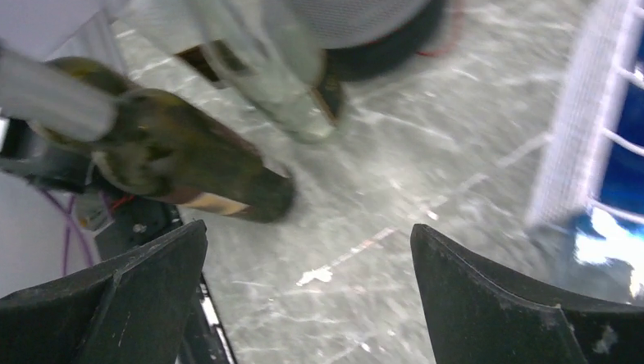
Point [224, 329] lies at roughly 38.9 centimetres from the camera.
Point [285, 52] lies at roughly 26.4 centimetres from the camera.
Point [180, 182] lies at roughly 23.9 centimetres from the camera.
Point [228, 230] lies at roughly 41.5 centimetres from the camera.
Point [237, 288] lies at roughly 39.5 centimetres from the camera.
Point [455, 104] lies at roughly 36.4 centimetres from the camera.
